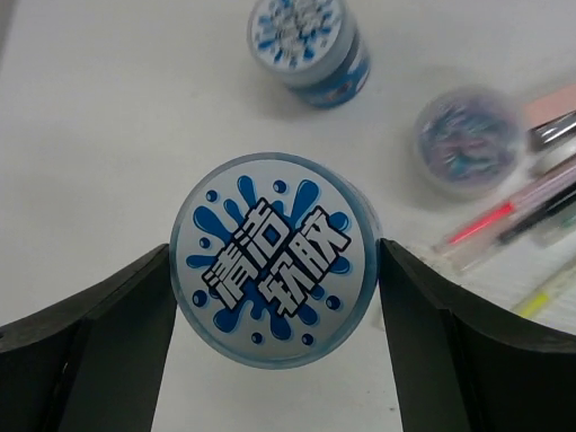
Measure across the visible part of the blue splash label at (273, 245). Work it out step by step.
True span ≈ 6.1 cm
Endpoints: (273, 155), (273, 367)
Span in pixels = 367 - 155 = 212 px
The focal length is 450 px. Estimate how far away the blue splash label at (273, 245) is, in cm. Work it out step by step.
Depth = focal length * true span / span in pixels = 450 * 6.1 / 212 = 12.9 cm
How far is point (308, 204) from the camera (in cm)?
12.8
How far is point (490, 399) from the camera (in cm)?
6.3
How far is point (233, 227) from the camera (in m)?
0.133
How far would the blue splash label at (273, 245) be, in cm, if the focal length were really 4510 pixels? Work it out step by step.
Depth = focal length * true span / span in pixels = 4510 * 6.1 / 212 = 129.8 cm
